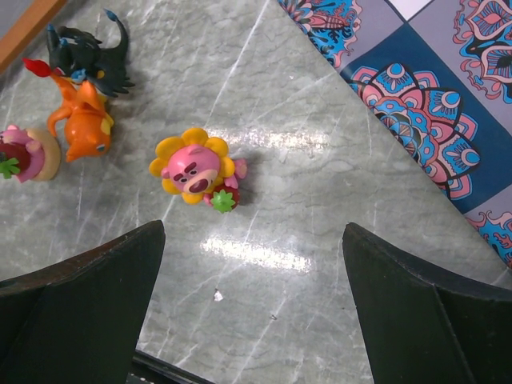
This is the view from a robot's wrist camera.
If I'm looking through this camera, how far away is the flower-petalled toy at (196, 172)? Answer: 20.9 cm.
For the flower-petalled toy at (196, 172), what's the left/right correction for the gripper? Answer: Left 3.9 cm.
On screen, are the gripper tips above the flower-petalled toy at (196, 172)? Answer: No.
